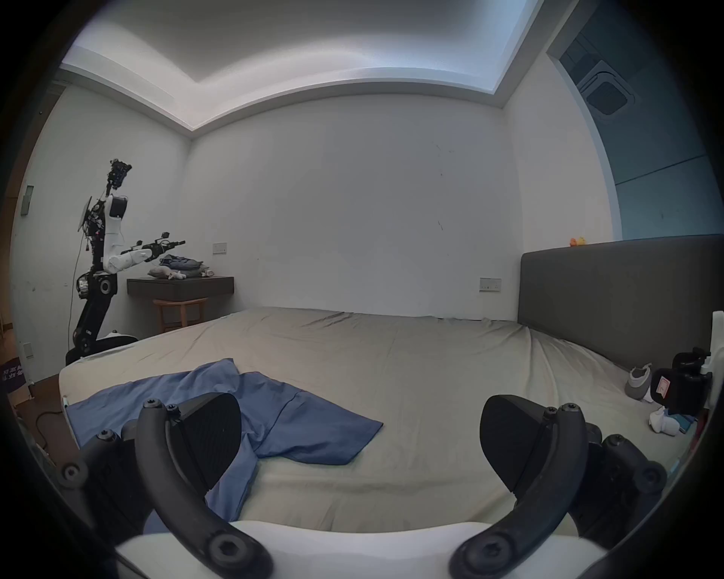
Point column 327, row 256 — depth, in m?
I'd estimate 1.482 m.

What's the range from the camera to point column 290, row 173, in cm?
Approximately 146.0 cm.

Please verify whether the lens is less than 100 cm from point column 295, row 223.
Nope.

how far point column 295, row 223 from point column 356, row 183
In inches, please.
Around 21.0 in.

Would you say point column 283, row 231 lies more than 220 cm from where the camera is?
Nope.

